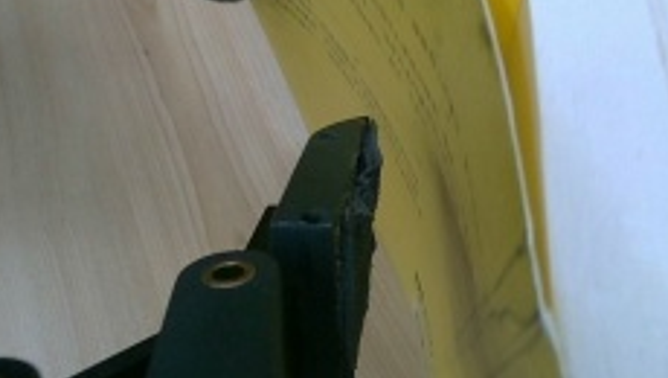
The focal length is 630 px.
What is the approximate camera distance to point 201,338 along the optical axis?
65 mm

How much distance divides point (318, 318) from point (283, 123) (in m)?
0.23

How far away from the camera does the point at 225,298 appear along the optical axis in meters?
0.07

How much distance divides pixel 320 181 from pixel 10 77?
0.30 metres

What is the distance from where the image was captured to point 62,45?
0.34 metres

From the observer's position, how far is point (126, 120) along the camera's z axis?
31.9cm

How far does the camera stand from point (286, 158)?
301 millimetres

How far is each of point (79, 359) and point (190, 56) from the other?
148 mm

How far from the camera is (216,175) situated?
0.991ft

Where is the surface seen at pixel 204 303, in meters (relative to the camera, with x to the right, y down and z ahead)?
(-0.013, 0.012, 0.070)

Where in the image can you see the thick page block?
(617,141)

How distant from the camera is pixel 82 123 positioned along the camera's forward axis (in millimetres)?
321

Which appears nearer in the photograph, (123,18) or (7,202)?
(7,202)

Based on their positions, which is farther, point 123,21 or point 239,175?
point 123,21

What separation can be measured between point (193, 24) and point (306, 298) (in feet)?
0.93

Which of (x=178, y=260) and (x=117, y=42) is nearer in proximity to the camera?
(x=178, y=260)

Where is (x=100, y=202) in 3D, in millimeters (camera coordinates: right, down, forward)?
(-104, 5, 304)

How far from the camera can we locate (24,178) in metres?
0.31
